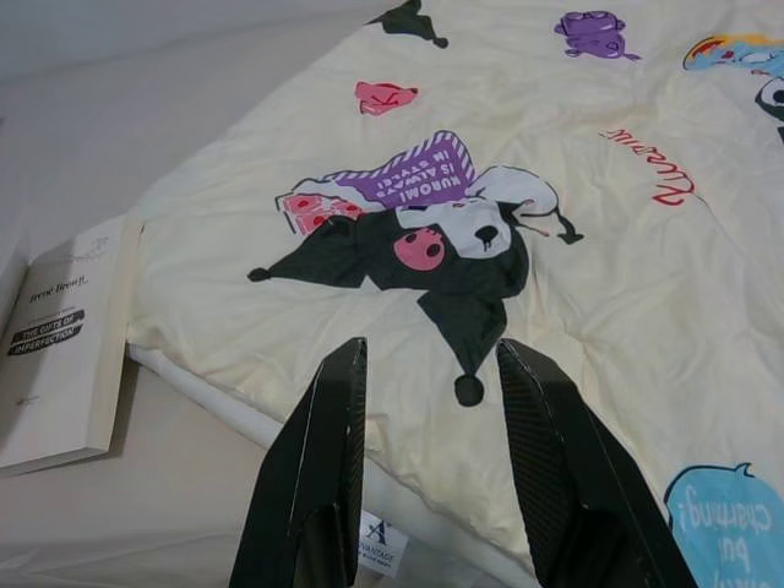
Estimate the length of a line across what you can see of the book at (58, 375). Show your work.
Actual size ≈ 19.5 cm
Opposite edges: (47, 467), (76, 236)
Size in pixels = sqrt((76 - 47)^2 + (467 - 236)^2) = 233 px
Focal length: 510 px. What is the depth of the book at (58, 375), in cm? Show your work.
Distance from the camera = focal length * actual size / size in pixels = 510 * 19.5 / 233 = 42.7 cm
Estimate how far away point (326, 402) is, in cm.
8.4
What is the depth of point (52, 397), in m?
0.376
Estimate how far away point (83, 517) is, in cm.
35.8
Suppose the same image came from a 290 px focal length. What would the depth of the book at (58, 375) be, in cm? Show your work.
Distance from the camera = focal length * actual size / size in pixels = 290 * 19.5 / 233 = 24.3 cm
